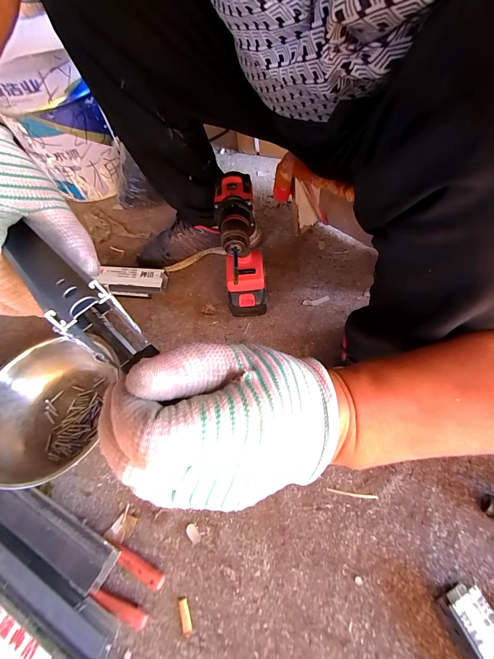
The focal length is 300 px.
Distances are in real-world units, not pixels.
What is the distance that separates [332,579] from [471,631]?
0.151m

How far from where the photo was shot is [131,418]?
12.7cm

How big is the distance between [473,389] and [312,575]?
0.366 m

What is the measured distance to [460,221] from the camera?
0.398 feet

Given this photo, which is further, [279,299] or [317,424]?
[279,299]

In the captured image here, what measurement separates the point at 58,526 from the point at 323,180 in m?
0.638

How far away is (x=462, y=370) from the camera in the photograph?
6.74 inches

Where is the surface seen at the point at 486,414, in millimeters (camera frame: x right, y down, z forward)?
(136, 48, 166)

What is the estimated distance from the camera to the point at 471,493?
1.361 feet

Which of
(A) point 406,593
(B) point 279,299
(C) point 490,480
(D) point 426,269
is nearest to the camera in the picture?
(D) point 426,269

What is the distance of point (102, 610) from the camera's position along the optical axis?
38.3 centimetres

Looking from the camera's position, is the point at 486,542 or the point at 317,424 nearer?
the point at 317,424

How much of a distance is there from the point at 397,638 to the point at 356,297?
19.60 inches

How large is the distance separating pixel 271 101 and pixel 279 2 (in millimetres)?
168

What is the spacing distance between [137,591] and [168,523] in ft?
0.259

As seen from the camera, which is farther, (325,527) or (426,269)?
(325,527)

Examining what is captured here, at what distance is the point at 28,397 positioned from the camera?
54.3 cm

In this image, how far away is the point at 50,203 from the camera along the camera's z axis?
0.717 feet

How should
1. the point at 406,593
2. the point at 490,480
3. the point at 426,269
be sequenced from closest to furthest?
the point at 426,269 < the point at 406,593 < the point at 490,480

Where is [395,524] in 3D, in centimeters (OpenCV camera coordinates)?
(20.6, 26.5, 41.0)

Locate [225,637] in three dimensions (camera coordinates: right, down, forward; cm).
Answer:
(-2.5, 37.2, 37.7)

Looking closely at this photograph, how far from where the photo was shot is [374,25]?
12.6 cm

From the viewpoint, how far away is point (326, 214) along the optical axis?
2.207 ft
